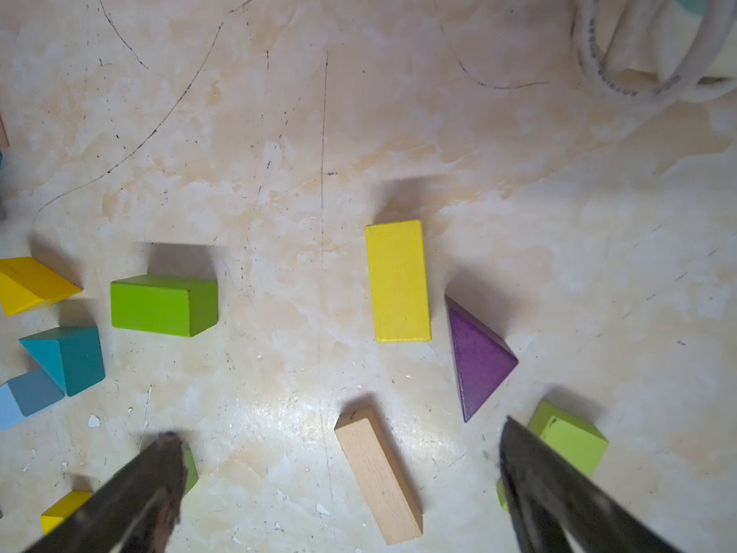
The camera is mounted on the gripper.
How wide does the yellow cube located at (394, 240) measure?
2.9 centimetres
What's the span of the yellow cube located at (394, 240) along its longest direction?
5.9 centimetres
